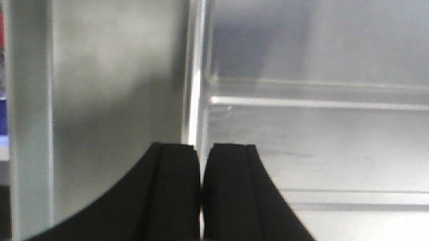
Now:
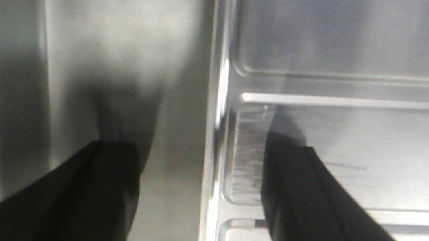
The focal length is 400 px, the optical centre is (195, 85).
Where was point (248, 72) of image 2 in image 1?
[215, 80]
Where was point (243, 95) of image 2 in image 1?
[212, 98]
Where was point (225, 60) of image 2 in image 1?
[196, 71]
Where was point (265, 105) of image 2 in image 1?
[229, 106]
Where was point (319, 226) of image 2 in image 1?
on the gripper
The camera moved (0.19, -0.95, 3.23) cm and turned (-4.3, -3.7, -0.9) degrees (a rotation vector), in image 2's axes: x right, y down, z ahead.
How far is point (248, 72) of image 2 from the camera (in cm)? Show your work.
Match in image 1: (215, 80)
Lens distortion: small
With the camera's turn undone = (215, 80) rotated by (4.3, 3.7, 0.9) degrees = (241, 50)
Parallax in y = 50 − 72 = -22 px
Pixels from centre = 50 − 85 = -35 px
Depth = (focal length × move down − pixels from centre × move ahead) / parallax = (400 × (-0.95) − (-35) × 3.23) / (-22) = (-380 − (-113.05)) / (-22) = -266.95 / (-22) = 12.1 cm
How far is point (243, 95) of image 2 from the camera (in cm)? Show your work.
Match in image 1: (212, 98)
Lens distortion: small
With the camera's turn undone = (212, 98) rotated by (4.3, 3.7, 0.9) degrees = (238, 68)
Parallax in y = 68 − 95 = -27 px
Pixels from centre = 68 − 85 = -17 px
Depth = (focal length × move down − pixels from centre × move ahead) / parallax = (400 × (-0.95) − (-17) × 3.23) / (-27) = (-380 − (-54.91)) / (-27) = -325.09 / (-27) = 12.0 cm
